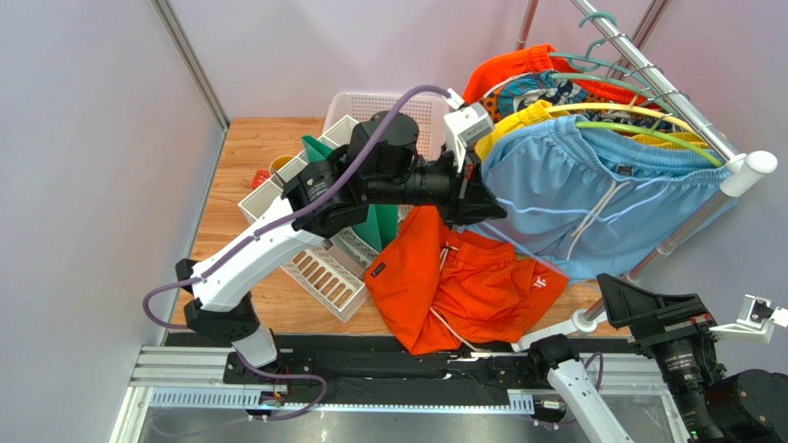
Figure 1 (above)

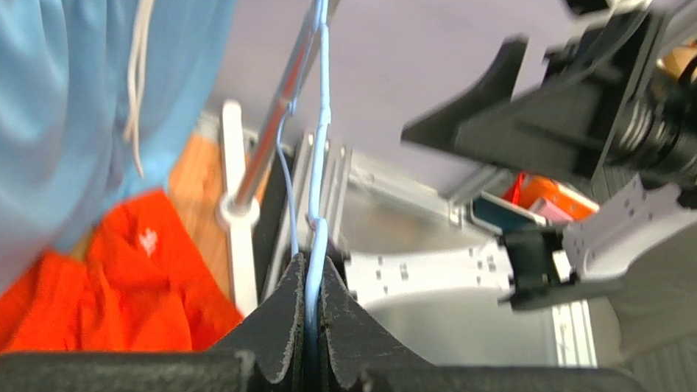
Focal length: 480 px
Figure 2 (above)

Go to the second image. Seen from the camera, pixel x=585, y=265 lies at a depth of 53.1 cm.
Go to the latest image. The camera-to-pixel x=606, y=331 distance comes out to 145.4 cm.
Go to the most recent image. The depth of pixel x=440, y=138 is 36.0 cm.
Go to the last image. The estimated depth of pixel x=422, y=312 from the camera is 73.7 cm.
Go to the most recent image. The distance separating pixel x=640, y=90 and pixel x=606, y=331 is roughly 140.5 cm.
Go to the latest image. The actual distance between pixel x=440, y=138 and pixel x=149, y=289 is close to 38.7 cm.
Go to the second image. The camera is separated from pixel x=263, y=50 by 67.4 cm.
